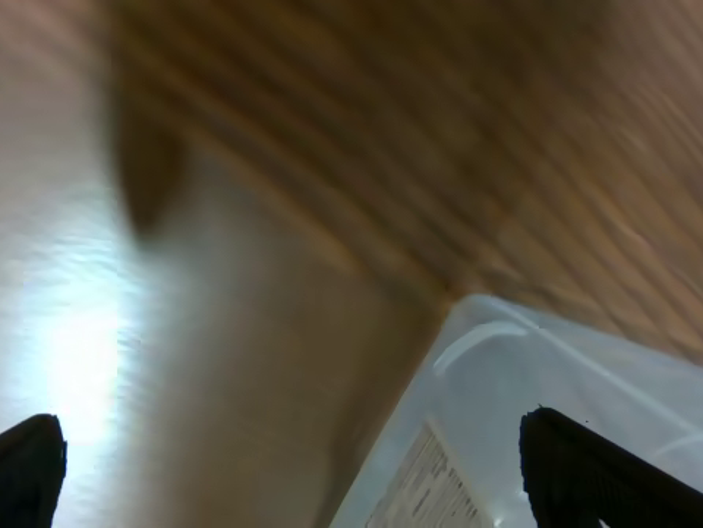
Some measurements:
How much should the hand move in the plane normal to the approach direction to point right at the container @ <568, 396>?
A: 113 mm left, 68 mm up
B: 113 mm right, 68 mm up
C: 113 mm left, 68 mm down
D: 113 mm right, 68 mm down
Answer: D
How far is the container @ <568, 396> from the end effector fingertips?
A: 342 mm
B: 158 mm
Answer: B
